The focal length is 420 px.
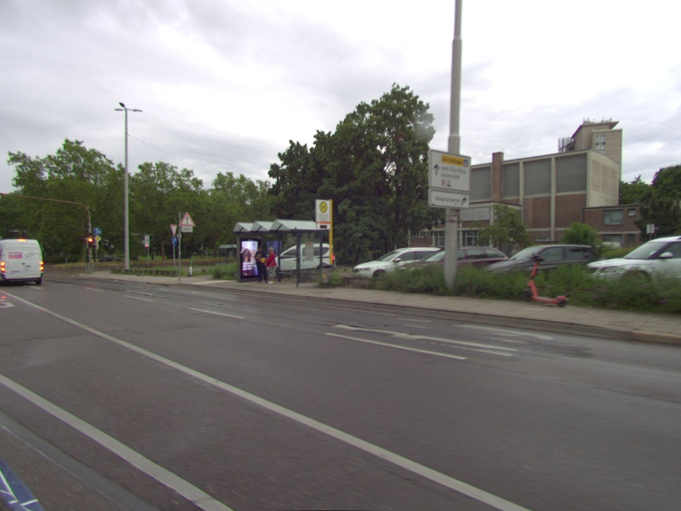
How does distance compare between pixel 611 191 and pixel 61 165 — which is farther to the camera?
pixel 611 191

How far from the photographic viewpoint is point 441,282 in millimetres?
13326

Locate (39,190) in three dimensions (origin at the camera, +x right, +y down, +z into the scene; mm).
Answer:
(-35831, -7567, 49777)

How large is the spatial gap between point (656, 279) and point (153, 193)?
65321 mm

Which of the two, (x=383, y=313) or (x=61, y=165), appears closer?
(x=383, y=313)

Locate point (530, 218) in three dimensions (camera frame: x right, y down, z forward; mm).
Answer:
(31484, -5916, 70975)

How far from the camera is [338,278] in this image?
16837 mm

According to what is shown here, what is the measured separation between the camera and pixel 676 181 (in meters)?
69.0

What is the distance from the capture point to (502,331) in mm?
9024

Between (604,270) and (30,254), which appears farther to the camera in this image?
(30,254)

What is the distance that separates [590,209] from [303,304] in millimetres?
60031

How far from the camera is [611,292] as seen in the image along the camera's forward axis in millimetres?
10125

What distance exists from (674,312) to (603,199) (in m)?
71.6

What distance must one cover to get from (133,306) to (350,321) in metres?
8.22

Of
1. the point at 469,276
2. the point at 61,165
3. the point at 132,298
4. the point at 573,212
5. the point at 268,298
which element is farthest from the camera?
the point at 573,212

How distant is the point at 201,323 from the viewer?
1021cm

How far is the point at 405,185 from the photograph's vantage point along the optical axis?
145 feet

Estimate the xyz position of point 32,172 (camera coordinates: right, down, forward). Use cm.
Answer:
(-3640, -953, 4932)

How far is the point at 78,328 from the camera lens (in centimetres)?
955

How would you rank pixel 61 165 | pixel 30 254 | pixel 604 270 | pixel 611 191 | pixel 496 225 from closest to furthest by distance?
pixel 604 270 → pixel 30 254 → pixel 496 225 → pixel 61 165 → pixel 611 191

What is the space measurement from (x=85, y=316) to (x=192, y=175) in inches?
2356

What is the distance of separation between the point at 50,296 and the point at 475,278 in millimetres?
17873

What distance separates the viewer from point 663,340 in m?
7.25
